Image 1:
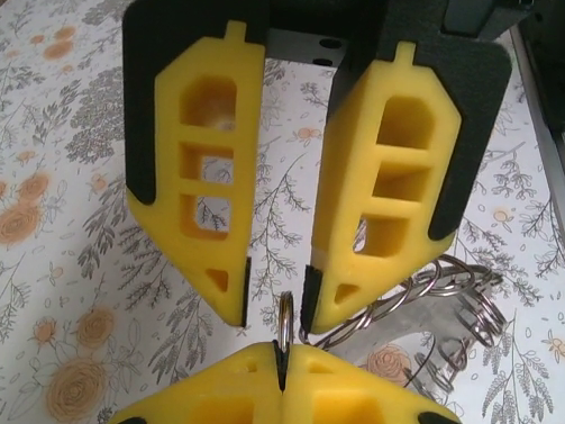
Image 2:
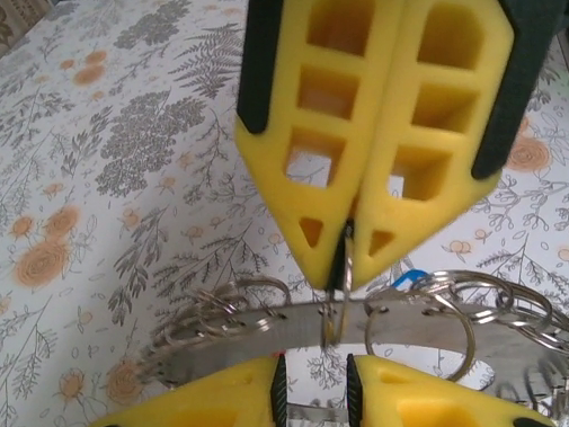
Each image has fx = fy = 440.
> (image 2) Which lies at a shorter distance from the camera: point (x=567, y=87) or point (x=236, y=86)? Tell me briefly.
Point (x=567, y=87) is closest.
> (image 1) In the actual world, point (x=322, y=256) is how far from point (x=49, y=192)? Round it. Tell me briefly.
Somewhere around 37 cm.
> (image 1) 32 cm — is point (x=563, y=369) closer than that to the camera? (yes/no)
Yes.
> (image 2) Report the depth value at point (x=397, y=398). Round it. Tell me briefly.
Its depth is about 7 cm.
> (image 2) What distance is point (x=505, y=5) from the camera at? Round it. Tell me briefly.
The depth is 7 cm.
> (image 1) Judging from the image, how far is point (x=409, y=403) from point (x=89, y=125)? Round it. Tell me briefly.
That's roughly 45 cm.
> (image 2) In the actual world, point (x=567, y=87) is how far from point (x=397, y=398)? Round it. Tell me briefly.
About 41 cm, straight-line.
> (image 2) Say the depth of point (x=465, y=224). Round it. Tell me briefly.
It's about 31 cm away.
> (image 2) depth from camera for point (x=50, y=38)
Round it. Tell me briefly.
64 cm from the camera.
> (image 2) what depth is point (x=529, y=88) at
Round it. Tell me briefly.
7 cm from the camera.
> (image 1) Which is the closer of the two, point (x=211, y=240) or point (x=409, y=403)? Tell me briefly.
Should be point (x=409, y=403).
